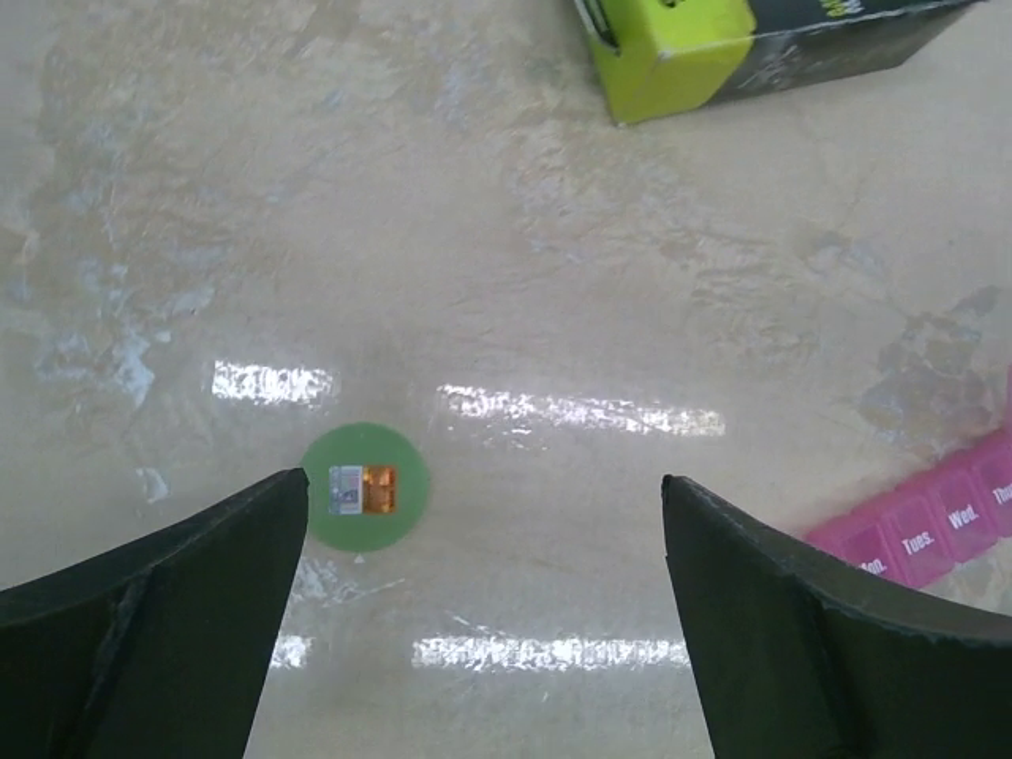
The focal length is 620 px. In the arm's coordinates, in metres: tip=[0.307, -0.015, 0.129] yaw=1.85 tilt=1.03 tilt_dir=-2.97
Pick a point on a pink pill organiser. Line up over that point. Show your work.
Pink pill organiser: pixel (946, 514)
Where the gripper would land: (443, 489)
Gap right in the image ≈ 0.231 m
Gap up in the image ≈ -0.011 m
Image right, in the arm's axes = (cos(yaw), sin(yaw)) = (cos(1.85), sin(1.85)) = (-0.276, 0.961)
Image up, in the arm's axes = (-sin(yaw), cos(yaw)) = (-0.961, -0.276)
Move = gap right · image right + gap up · image up = 0.231 · (-0.276, 0.961) + (-0.011) · (-0.961, -0.276) = (-0.053, 0.225) m
Goal = tip + move = (0.307, -0.015) + (-0.053, 0.225) = (0.254, 0.210) m
Length of the move = √((-0.053)² + 0.225²) = 0.231 m
Lined up before moving (within 0.02 m)? 0.231 ≥ 0.02, so no
